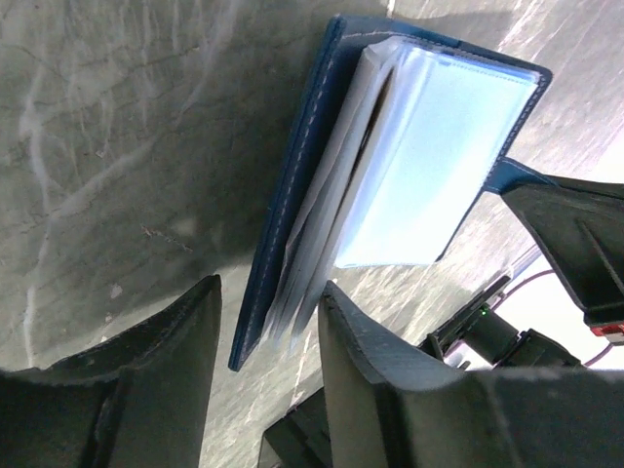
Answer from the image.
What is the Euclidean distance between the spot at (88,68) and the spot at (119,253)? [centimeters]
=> 5.2
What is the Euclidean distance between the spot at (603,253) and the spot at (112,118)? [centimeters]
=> 23.3
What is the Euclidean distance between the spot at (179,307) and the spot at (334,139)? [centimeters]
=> 6.2
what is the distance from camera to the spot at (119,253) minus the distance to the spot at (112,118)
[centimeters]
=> 2.4
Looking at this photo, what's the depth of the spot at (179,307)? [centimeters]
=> 10.7
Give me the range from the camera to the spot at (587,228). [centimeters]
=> 22.0
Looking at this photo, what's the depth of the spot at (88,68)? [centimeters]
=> 8.2
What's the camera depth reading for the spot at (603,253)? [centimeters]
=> 21.9
